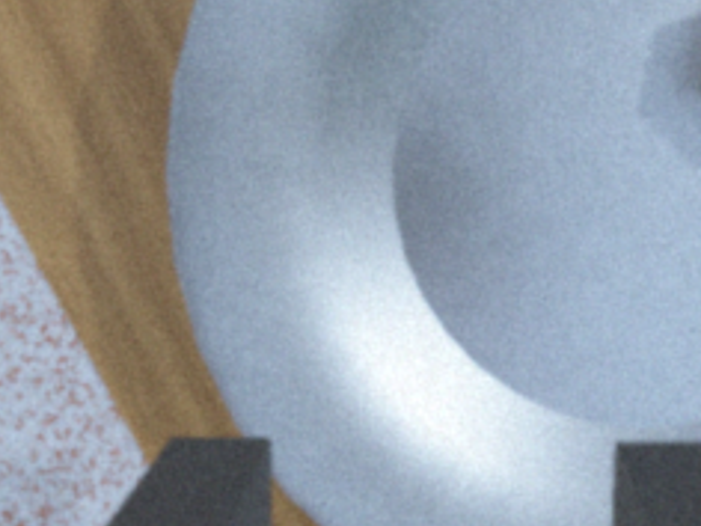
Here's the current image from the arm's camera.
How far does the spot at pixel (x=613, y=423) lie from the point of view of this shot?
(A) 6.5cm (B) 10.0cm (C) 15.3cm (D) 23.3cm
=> D
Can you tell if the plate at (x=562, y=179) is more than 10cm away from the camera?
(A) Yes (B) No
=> A
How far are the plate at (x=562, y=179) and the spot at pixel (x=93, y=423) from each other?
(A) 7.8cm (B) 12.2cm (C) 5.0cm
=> B
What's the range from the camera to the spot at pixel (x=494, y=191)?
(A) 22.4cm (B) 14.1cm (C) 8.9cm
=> A
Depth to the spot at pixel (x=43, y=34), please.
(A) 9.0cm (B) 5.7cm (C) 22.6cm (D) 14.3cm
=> C
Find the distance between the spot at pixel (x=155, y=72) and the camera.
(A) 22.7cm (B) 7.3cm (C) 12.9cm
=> A
